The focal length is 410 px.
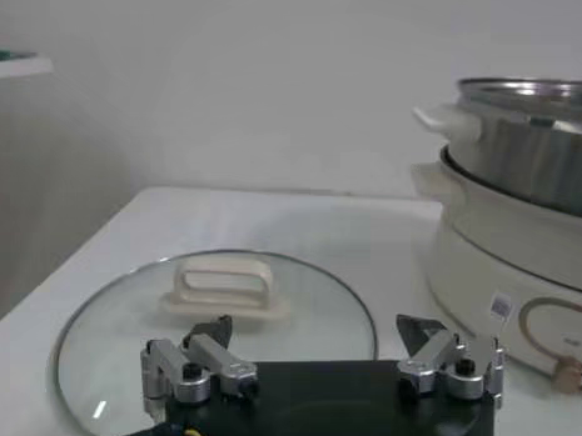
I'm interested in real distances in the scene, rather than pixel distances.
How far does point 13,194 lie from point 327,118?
23.19 inches

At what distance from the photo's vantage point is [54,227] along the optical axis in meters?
0.781

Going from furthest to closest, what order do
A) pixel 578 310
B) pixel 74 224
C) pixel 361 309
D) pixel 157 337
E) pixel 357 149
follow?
pixel 74 224 > pixel 357 149 > pixel 361 309 > pixel 157 337 > pixel 578 310

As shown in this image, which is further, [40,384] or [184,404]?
[40,384]

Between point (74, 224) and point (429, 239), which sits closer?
point (429, 239)

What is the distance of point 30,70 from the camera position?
0.507 meters

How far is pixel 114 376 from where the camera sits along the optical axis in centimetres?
32.3

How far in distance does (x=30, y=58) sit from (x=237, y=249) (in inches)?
13.75

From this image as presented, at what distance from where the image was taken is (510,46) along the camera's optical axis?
61.4 cm

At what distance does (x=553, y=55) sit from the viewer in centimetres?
61.6

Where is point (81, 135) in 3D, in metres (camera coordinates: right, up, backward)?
(-0.360, 0.142, -0.709)

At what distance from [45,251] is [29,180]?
0.478ft

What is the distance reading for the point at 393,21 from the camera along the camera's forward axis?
609 mm

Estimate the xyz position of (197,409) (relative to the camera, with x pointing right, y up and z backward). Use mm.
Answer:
(-34, -68, -145)

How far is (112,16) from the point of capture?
632 millimetres

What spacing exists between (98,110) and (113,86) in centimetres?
5.0

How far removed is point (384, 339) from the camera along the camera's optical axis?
38.1 centimetres
